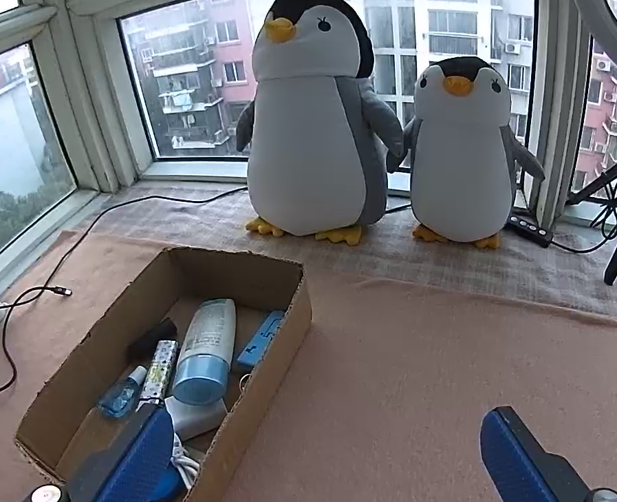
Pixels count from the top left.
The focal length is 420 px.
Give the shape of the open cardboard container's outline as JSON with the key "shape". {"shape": "rectangular"}
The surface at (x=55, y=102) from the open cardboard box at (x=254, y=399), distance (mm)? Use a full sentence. The distance of the surface at (x=55, y=102) from the open cardboard box at (x=254, y=399) is about 644 mm.
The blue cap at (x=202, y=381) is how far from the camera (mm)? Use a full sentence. In this image, the depth of the blue cap at (x=202, y=381) is roughly 297 mm.
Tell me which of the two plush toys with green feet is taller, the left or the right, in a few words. The left one, but their feet are yellow-orange.
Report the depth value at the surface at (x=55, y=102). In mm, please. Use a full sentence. The camera is separated from the surface at (x=55, y=102) by 624 mm.
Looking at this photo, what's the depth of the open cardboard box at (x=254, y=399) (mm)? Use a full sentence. The depth of the open cardboard box at (x=254, y=399) is 300 mm.
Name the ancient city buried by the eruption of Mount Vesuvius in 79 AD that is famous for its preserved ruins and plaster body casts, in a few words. Pompeii, in Italy
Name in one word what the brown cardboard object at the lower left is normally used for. Storage
